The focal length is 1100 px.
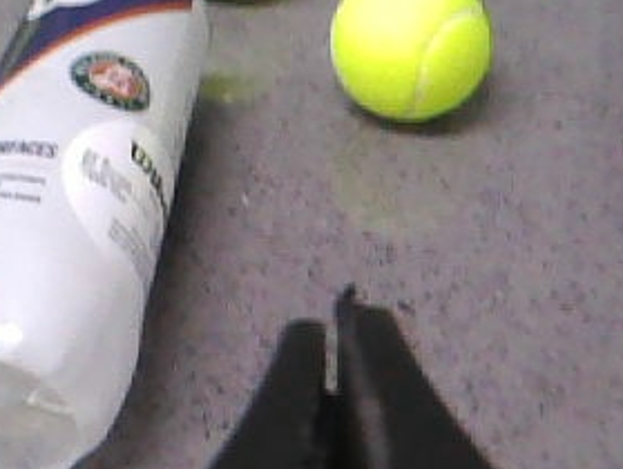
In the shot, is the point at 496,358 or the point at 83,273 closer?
the point at 83,273

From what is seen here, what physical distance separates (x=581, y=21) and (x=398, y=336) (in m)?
0.468

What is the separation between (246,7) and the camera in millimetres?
544

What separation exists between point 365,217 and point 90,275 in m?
0.142

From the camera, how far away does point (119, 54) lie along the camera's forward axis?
14.53 inches

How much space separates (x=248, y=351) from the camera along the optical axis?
36.2 cm

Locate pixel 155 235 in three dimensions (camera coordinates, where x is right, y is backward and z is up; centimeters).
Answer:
(-4.8, -34.0, 0.0)

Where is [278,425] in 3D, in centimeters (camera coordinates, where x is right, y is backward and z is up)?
(-0.3, -9.2, -1.5)

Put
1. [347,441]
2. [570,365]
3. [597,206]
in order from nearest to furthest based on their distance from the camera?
[347,441] → [570,365] → [597,206]

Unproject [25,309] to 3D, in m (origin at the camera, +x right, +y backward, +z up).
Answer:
(-0.072, -0.281, -0.018)

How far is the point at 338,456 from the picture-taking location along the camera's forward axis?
94 mm

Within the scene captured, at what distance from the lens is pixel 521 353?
14.35 inches

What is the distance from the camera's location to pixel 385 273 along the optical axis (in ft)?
1.284

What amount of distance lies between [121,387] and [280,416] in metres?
0.217

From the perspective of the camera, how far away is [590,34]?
20.99 inches

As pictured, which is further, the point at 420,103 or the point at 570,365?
the point at 420,103

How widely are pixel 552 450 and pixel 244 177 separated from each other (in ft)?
0.529

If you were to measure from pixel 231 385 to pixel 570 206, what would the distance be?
156 mm

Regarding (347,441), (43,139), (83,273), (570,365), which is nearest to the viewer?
(347,441)

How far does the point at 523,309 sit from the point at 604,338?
0.091ft

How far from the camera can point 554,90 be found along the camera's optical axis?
49.0 cm

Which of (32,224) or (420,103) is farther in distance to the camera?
(420,103)

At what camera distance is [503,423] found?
343 millimetres
